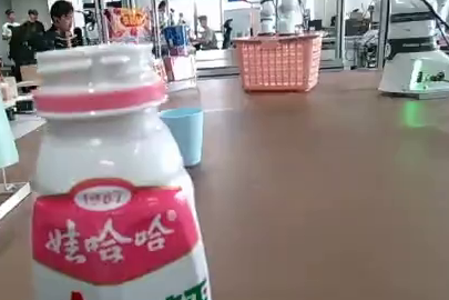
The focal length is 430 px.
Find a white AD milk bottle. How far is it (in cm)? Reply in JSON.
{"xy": [125, 262], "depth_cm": 11.2}
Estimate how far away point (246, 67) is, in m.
1.433
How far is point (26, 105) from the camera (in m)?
1.518
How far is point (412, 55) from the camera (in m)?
1.109
